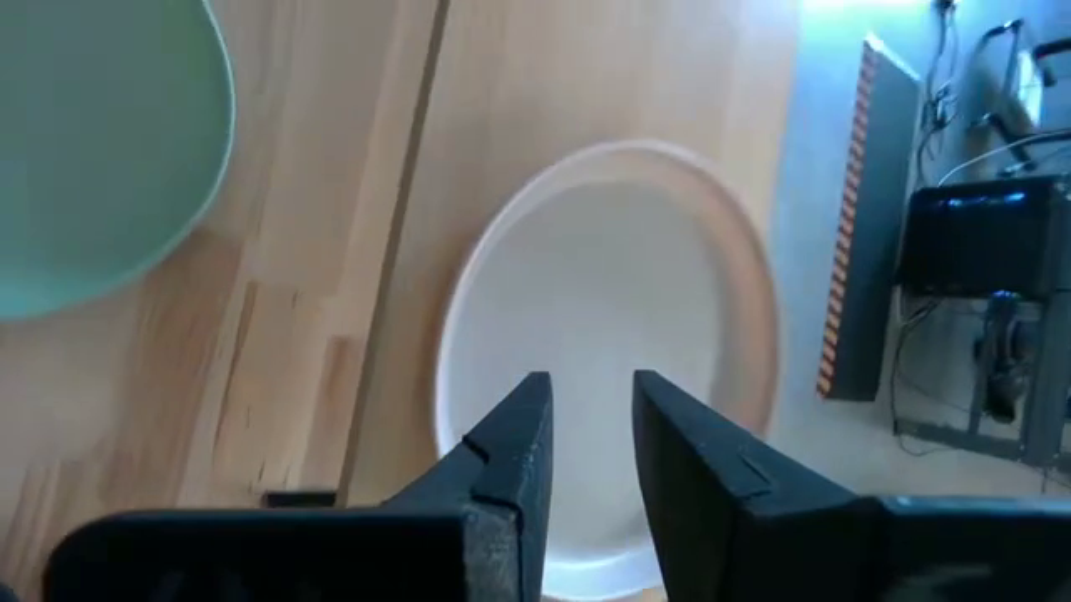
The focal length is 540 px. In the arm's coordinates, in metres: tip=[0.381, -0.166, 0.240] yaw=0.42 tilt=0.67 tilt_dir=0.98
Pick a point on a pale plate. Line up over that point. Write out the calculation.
Pale plate: at (117, 89)
Spot straight below the gripper: (417, 349)
Error right in the image ≈ -0.094 m
Error up in the image ≈ 0.112 m
Image right, in the arm's axes = (cos(yaw), sin(yaw)) = (cos(0.42), sin(0.42)) = (0.913, 0.408)
Image up, in the arm's axes = (-sin(yaw), cos(yaw)) = (-0.408, 0.913)
Move = error right × image right + error up × image up = -0.094 × (0.913, 0.408) + 0.112 × (-0.408, 0.913) = (-0.132, 0.064) m
Target = tip + move = (0.381, -0.166) + (-0.132, 0.064) = (0.249, -0.102) m
Distance to move = √((-0.132)² + 0.064²) = 0.147 m
Lined up before the move (within 0.02 m)? 0.147 ≥ 0.02, so no
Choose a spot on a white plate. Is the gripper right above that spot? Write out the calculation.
White plate: at (614, 283)
Spot straight below the gripper: (417, 349)
Error right in the image ≈ 0.090 m
Error up in the image ≈ 0.023 m
Image right, in the arm's axes = (cos(yaw), sin(yaw)) = (cos(0.42), sin(0.42)) = (0.913, 0.408)
Image up, in the arm's axes = (-sin(yaw), cos(yaw)) = (-0.408, 0.913)
Move = error right × image right + error up × image up = 0.090 × (0.913, 0.408) + 0.023 × (-0.408, 0.913) = (0.073, 0.058) m
Target = tip + move = (0.381, -0.166) + (0.073, 0.058) = (0.454, -0.108) m
Distance to move = √(0.073² + 0.058²) = 0.093 m
Lined up (within 0.02 m)? 0.093 ≥ 0.02, so no
